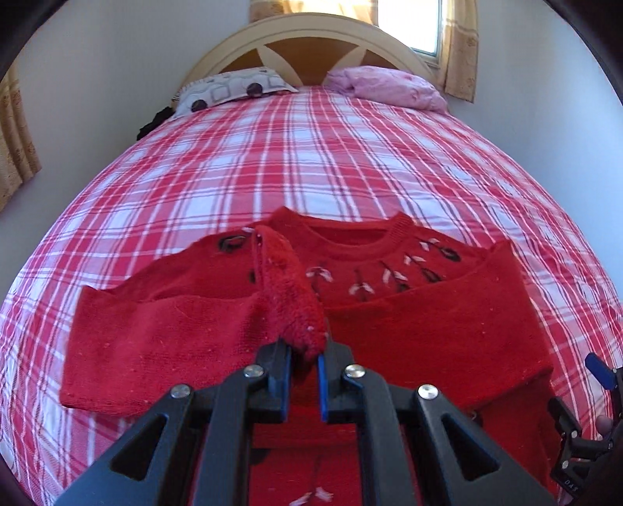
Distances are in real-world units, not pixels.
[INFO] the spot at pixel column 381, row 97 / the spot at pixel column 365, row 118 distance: 40 cm
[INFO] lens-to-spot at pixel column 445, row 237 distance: 26 cm
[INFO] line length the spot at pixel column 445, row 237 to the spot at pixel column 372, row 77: 104 cm
